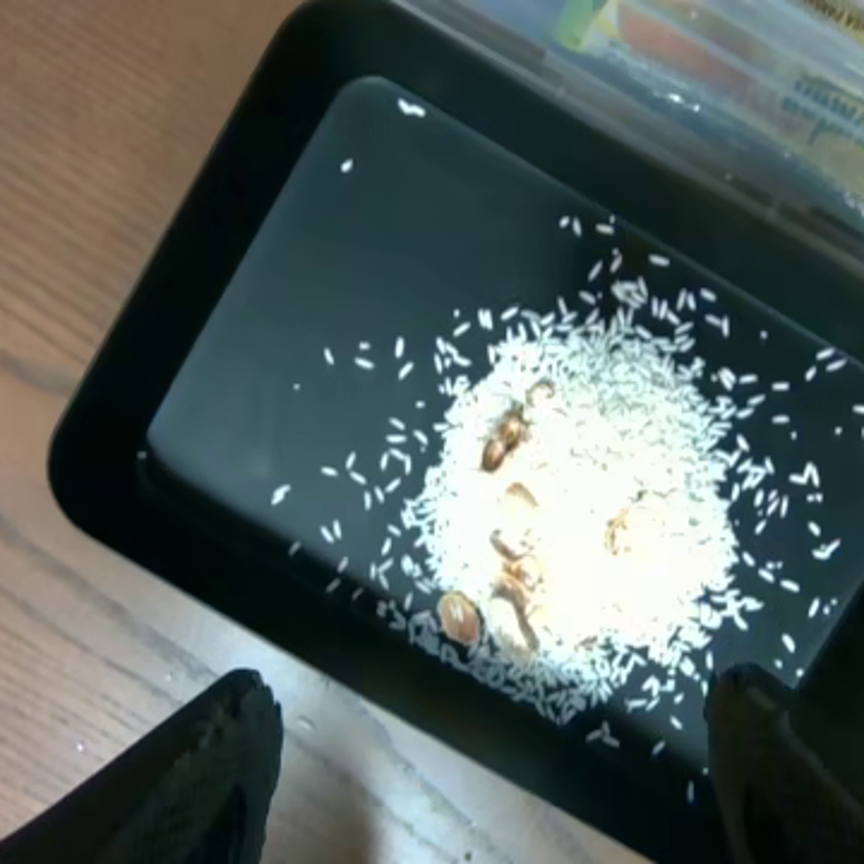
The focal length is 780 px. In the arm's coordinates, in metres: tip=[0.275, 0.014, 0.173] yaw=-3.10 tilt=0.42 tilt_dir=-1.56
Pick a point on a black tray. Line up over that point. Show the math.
Black tray: pixel (214, 411)
Where the gripper would land: (473, 511)
Gap right in the picture ≈ -0.092 m
Gap up in the picture ≈ 0.034 m
Picture right, in the arm's axes = (cos(yaw), sin(yaw)) = (cos(-3.10), sin(-3.10)) = (-0.999, -0.042)
Picture up, in the arm's axes = (-sin(yaw), cos(yaw)) = (0.042, -0.999)
Move = gap right × picture right + gap up × picture up = -0.092 × (-0.999, -0.042) + 0.034 × (0.042, -0.999) = (0.093, -0.030) m
New position = tip + move = (0.275, 0.014) + (0.093, -0.030) = (0.368, -0.016) m
Distance to move = √(0.093² + (-0.030)²) = 0.098 m
Lined up to begin with (within 0.02 m)? 0.098 ≥ 0.02, so no
